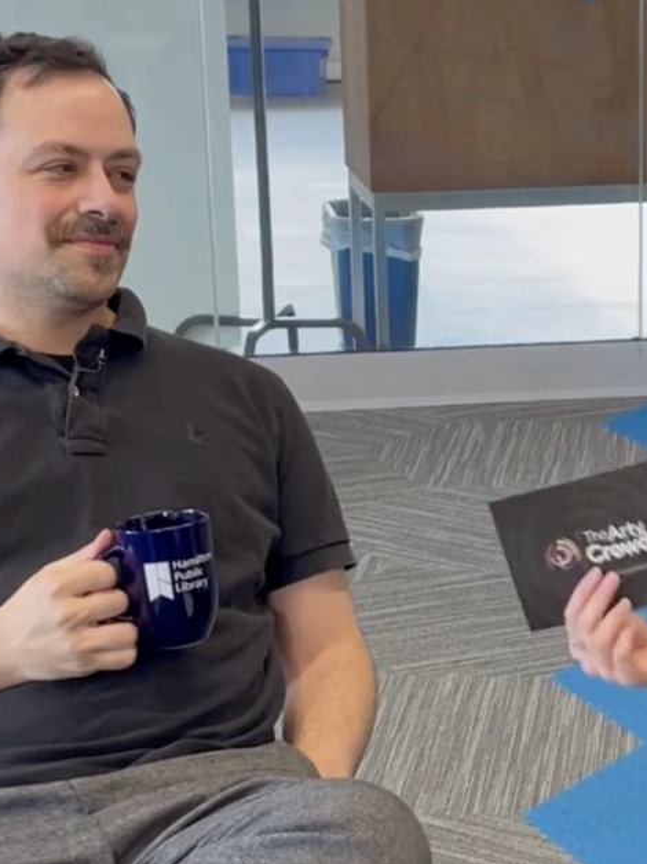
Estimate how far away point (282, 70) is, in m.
5.16
